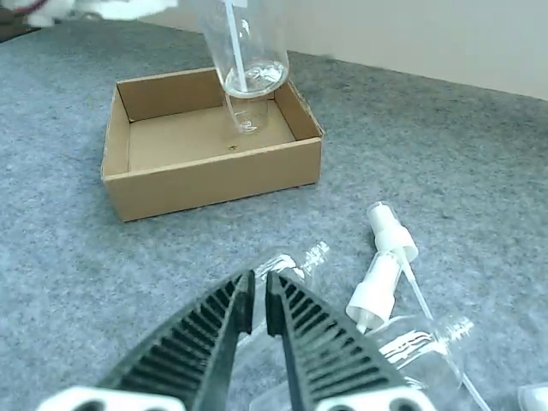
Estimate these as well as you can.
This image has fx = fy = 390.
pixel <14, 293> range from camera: 24.3 cm
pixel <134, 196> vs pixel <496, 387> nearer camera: pixel <496, 387>
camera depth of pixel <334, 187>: 30.2 cm
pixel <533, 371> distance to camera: 19.2 cm
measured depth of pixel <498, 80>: 39.2 cm
